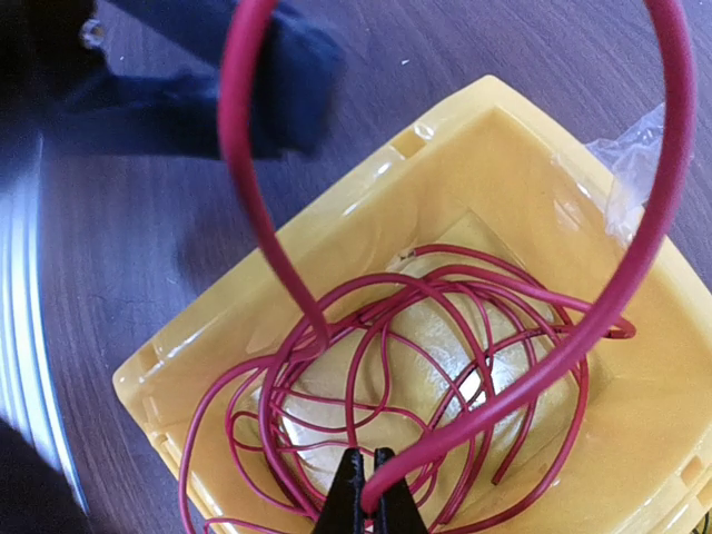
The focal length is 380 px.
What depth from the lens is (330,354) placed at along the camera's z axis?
157 millimetres

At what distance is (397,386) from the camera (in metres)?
0.151

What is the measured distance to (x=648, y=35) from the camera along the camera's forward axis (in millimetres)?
171

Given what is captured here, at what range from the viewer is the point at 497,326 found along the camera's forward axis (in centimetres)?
14.9

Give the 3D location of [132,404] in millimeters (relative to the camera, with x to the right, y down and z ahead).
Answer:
(-68, 41, 92)

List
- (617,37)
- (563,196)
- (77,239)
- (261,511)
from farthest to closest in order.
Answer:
(77,239), (617,37), (261,511), (563,196)

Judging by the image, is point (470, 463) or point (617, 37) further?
point (617, 37)

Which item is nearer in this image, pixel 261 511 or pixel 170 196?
pixel 261 511

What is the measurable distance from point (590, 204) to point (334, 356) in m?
0.116

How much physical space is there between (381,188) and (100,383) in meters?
0.202

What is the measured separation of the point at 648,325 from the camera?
87mm

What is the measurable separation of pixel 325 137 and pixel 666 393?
187 millimetres

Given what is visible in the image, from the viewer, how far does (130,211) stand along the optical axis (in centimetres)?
20.1

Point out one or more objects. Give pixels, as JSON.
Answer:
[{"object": "red cable", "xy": [352, 383]}]

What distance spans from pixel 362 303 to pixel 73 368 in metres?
0.192

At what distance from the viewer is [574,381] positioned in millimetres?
137

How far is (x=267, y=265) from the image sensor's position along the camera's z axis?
9.1 centimetres

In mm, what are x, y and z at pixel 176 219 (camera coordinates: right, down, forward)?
(-103, -25, 193)
